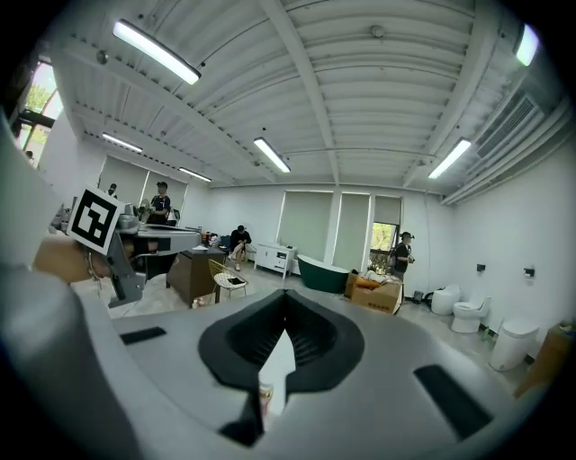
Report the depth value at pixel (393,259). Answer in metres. About 2.251m.
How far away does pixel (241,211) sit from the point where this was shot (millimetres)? Its depth is about 4831mm.
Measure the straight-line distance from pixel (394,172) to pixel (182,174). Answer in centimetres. I get 707.2cm.
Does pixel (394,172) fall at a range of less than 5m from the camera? yes
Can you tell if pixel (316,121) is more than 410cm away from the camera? no
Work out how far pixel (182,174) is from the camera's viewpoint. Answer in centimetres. Maybe 454.7cm.
